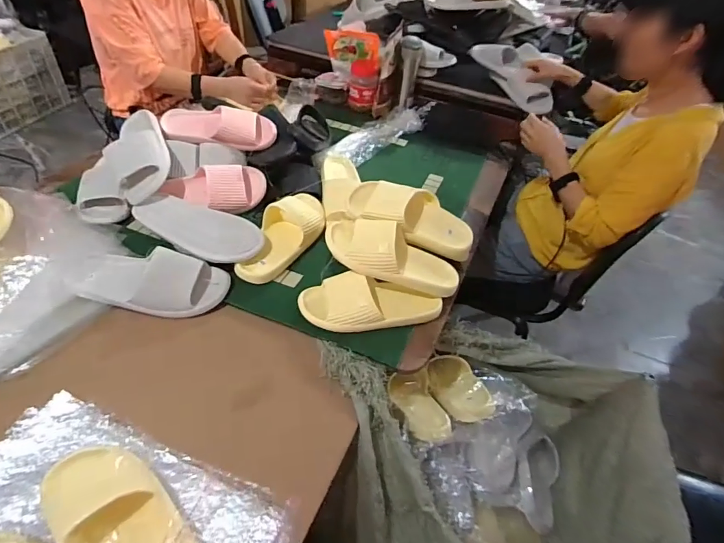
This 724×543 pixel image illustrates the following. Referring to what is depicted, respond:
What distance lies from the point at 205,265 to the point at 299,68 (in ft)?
3.766

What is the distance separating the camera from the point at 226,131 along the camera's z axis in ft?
3.301

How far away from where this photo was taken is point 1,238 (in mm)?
749

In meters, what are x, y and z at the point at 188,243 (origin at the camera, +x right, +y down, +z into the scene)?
(-0.353, -0.058, 0.851)

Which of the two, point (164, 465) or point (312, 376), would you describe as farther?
point (312, 376)

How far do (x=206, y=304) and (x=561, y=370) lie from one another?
2.254 ft

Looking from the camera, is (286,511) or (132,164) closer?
(286,511)

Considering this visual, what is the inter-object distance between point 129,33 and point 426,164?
922 millimetres

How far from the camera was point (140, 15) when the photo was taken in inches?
47.64

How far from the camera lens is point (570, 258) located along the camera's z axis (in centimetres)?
119.0

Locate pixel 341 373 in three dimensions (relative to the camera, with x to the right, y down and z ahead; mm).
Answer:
(-34, 167, 683)

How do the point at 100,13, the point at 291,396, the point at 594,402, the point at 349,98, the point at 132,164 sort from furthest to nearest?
the point at 349,98 > the point at 100,13 > the point at 132,164 > the point at 594,402 > the point at 291,396

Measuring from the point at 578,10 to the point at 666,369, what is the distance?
1.822 meters

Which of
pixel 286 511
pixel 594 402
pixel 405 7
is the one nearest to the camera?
pixel 286 511

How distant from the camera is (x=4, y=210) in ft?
2.514

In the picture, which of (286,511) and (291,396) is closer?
(286,511)

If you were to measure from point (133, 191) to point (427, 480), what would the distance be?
2.676ft

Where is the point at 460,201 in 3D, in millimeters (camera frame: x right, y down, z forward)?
(273, -195, 1163)

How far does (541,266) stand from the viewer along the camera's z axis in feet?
3.946

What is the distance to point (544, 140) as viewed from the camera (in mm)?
1056

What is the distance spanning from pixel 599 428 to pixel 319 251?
2.052ft

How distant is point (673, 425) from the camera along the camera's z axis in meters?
1.680

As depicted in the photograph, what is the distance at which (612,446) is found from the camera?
2.360ft
